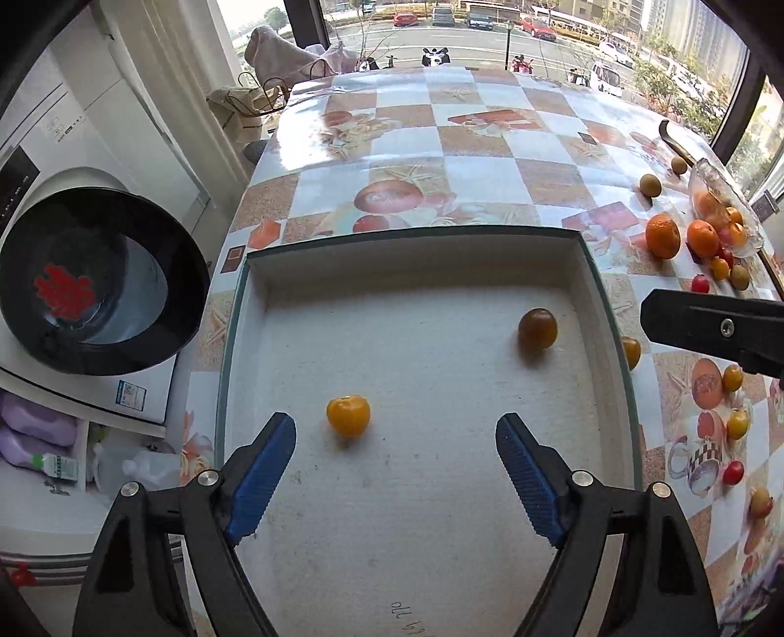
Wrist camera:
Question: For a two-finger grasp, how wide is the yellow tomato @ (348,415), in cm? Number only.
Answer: 2.1

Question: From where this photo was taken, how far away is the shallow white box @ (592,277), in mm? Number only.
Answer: 145

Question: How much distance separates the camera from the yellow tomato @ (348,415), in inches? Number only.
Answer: 5.4

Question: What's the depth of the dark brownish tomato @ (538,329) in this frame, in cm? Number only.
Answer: 14.8

